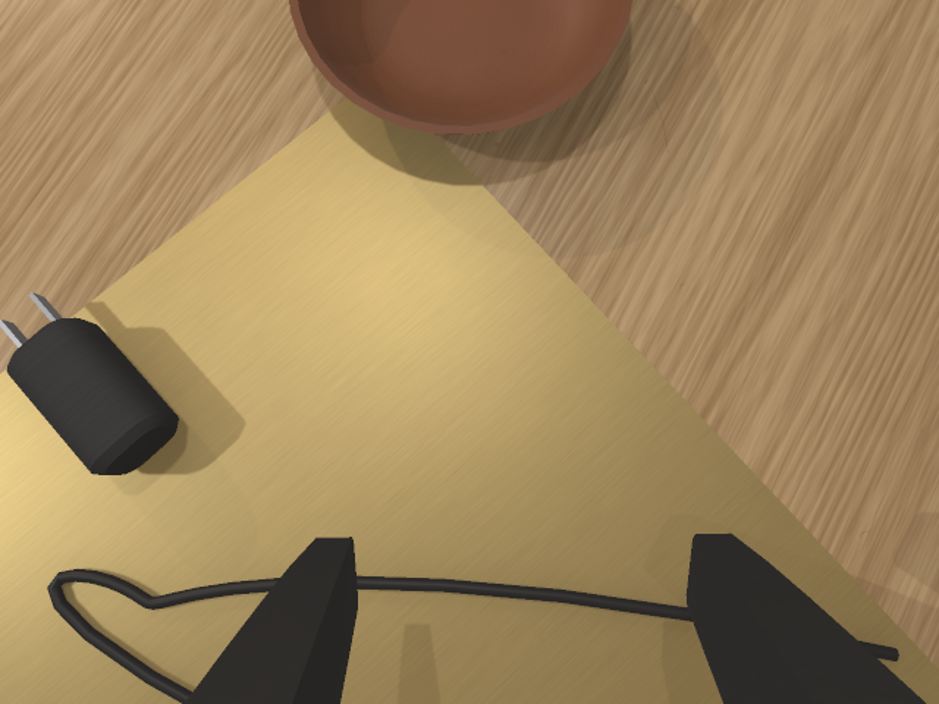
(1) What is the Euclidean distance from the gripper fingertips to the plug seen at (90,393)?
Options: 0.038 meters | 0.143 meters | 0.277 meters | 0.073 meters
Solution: 0.143 meters
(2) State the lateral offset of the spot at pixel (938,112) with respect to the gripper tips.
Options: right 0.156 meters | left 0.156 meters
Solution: right 0.156 meters
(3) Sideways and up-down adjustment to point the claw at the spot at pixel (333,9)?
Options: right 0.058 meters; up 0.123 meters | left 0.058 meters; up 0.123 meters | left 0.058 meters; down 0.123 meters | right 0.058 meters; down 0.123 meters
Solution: left 0.058 meters; up 0.123 meters
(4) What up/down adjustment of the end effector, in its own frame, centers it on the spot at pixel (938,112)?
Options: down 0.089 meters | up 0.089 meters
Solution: up 0.089 meters
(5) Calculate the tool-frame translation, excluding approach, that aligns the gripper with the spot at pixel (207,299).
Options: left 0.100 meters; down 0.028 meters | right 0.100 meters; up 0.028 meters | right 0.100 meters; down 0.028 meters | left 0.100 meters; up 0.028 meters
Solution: left 0.100 meters; up 0.028 meters
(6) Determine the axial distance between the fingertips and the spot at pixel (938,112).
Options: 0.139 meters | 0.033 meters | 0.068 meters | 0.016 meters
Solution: 0.139 meters
